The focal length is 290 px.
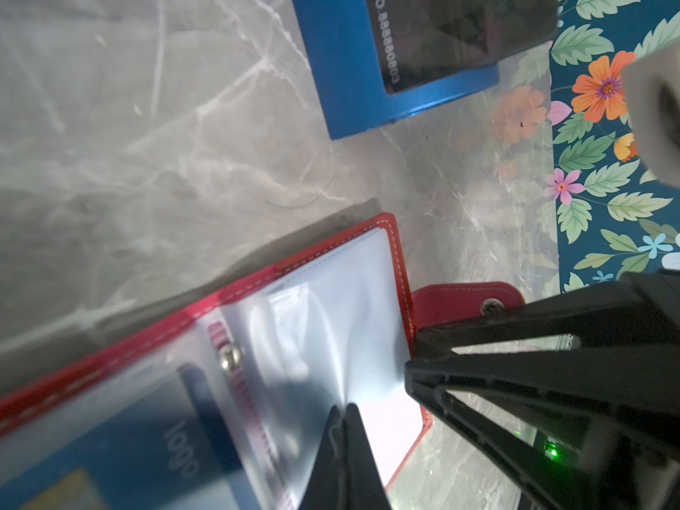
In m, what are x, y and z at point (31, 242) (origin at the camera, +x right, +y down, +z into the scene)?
(-0.056, -0.002, 0.054)

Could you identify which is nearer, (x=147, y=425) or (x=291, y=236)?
(x=147, y=425)

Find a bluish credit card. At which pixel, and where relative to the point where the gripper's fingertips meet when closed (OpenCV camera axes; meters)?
(131,441), offset (-0.050, -0.012, -0.030)

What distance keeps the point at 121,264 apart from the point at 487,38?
112 mm

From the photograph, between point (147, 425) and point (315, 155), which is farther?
point (315, 155)

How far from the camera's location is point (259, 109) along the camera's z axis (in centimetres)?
8.4

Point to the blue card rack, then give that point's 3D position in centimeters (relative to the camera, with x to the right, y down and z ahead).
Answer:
[352,80], at (0.4, -5.2, 9.1)

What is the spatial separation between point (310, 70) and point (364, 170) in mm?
38

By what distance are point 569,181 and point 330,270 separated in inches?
22.69

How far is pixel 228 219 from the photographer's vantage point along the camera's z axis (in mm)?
79

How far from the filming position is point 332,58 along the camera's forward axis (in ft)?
0.300

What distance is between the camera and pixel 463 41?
0.084 metres

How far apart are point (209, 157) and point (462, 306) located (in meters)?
0.108

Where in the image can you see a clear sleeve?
(330, 318)

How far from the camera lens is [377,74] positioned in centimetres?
8.7

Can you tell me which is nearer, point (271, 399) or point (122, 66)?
point (122, 66)

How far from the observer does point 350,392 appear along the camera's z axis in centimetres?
11.1

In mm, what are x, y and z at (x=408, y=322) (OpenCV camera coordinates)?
(32, 30, 132)

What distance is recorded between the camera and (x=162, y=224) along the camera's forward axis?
0.223 feet

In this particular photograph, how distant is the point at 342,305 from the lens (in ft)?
0.357
